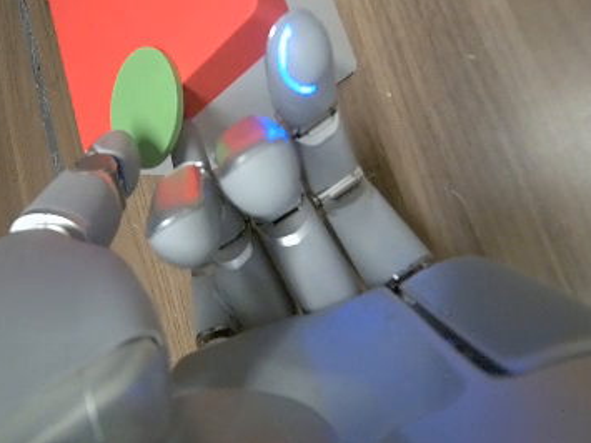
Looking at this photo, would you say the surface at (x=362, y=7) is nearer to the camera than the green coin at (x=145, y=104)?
no
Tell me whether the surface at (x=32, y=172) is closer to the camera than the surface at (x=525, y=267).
no
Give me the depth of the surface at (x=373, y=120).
0.183 m
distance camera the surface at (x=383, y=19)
0.179 m
